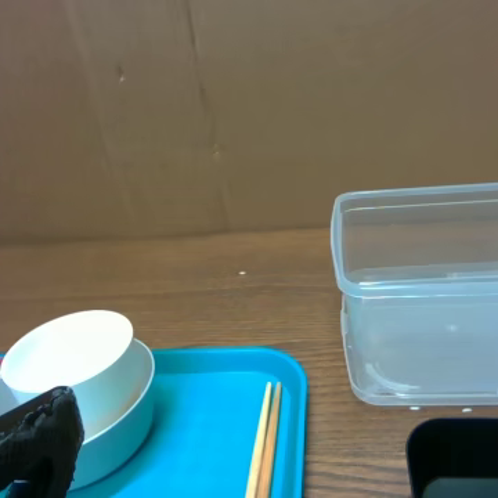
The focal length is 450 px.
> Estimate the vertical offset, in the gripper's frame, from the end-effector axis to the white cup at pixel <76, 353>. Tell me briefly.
The gripper should go 11.0 cm down.
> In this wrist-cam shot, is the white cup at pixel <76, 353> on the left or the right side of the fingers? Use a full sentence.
Measured against the claw, the white cup at pixel <76, 353> lies left.
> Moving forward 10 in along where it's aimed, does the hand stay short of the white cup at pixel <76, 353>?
no
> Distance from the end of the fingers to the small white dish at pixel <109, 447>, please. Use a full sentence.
From the end effector fingertips to the small white dish at pixel <109, 447> it is 23.9 cm.
